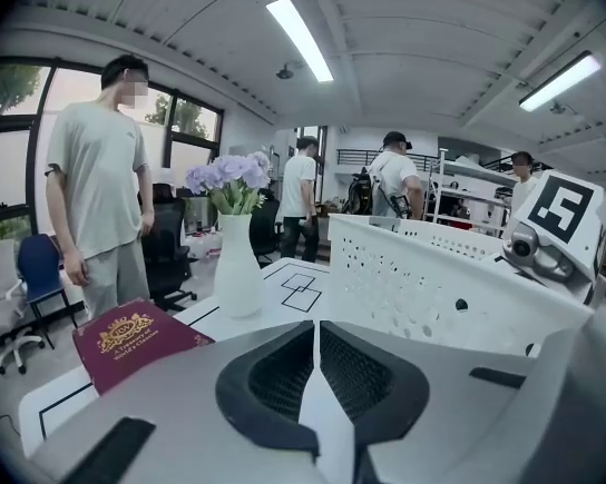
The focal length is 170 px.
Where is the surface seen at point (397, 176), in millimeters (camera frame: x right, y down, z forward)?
(664, -471, 1043)

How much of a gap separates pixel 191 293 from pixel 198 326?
5.153 feet

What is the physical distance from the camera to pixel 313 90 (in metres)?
2.235

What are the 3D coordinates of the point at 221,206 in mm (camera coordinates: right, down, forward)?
(-139, -60, 269)

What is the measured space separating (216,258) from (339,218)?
259.9cm

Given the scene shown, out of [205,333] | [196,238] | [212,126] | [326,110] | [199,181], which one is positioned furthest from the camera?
[326,110]

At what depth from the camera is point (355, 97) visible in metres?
1.994

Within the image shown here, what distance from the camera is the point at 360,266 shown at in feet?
0.606

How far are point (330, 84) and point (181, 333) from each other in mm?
3194

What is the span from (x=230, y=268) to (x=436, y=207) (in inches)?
109.38

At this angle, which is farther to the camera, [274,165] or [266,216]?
[274,165]

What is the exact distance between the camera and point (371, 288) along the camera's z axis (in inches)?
6.47

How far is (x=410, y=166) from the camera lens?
98.0 centimetres

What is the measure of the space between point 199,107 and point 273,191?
195.6cm

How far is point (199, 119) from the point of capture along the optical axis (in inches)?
84.78

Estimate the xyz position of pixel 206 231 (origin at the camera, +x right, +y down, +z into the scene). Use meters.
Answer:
(-1.497, -0.152, 2.451)

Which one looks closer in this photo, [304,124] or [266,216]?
[266,216]

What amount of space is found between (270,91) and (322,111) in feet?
3.640

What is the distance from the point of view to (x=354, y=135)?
4481 mm

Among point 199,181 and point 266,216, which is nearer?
point 199,181

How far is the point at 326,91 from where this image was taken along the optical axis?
7.277 ft

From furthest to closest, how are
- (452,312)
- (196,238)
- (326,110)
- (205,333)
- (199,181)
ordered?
1. (326,110)
2. (196,238)
3. (205,333)
4. (199,181)
5. (452,312)

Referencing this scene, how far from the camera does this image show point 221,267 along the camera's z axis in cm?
30.1
